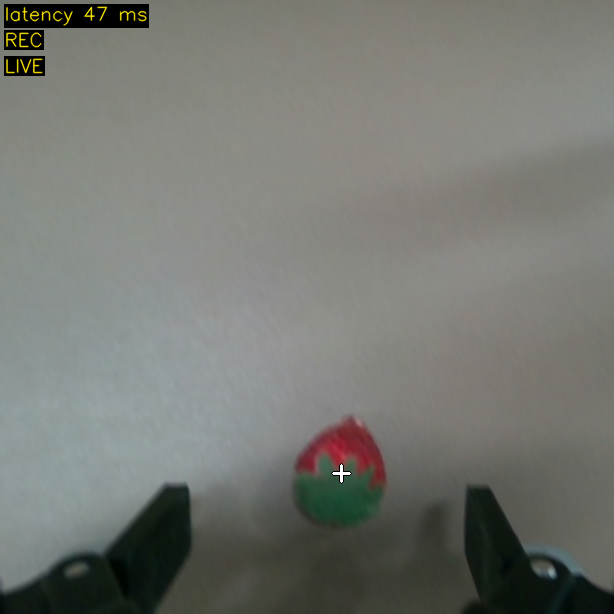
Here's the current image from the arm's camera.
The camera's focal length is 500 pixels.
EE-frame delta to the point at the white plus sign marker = right 4 mm, up 10 mm, back 2 mm
